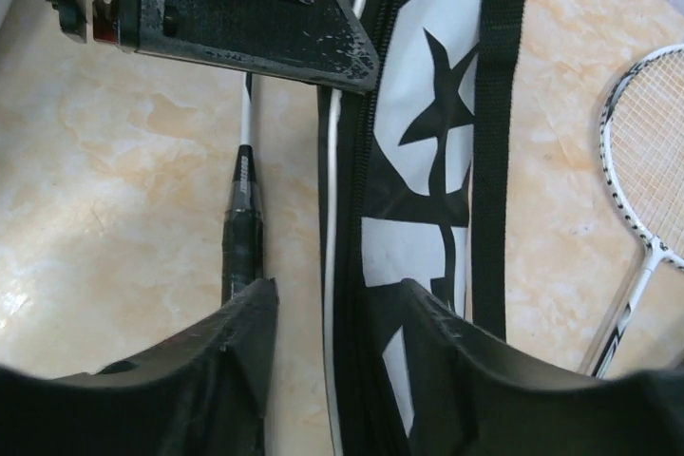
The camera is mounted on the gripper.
If the photo were rotated 360 degrees, which side would the racket at pixel (x=674, y=119) end up on, right or left?
Right.
If the gripper moved right, as seen from its wrist camera, would that carry it toward the racket at pixel (x=674, y=119)?
Yes.
